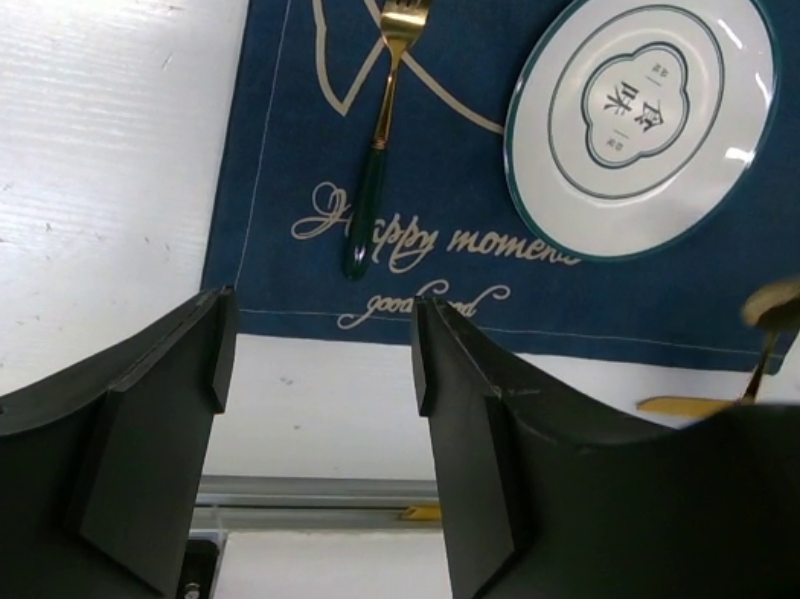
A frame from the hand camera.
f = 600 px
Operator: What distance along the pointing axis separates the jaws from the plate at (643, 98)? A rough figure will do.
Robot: Roughly 21 cm ahead of the tips.
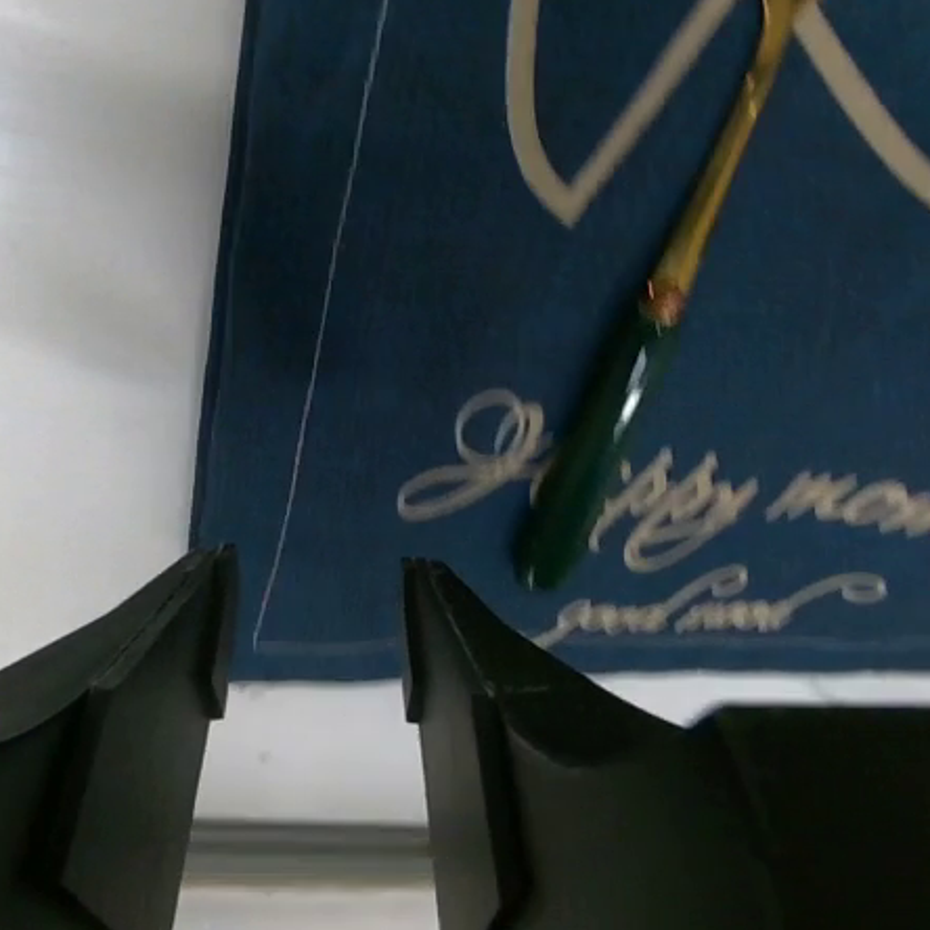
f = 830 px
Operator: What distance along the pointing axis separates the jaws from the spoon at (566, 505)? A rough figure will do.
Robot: Roughly 4 cm ahead of the tips.
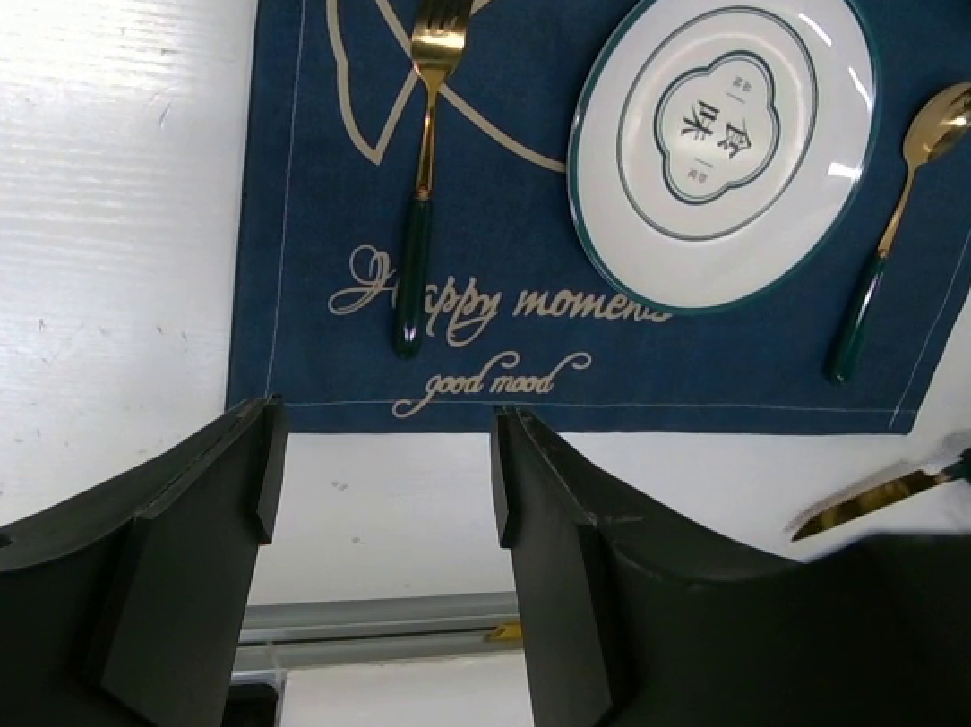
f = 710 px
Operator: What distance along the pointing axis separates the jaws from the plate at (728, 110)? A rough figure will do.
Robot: Roughly 24 cm ahead of the tips.
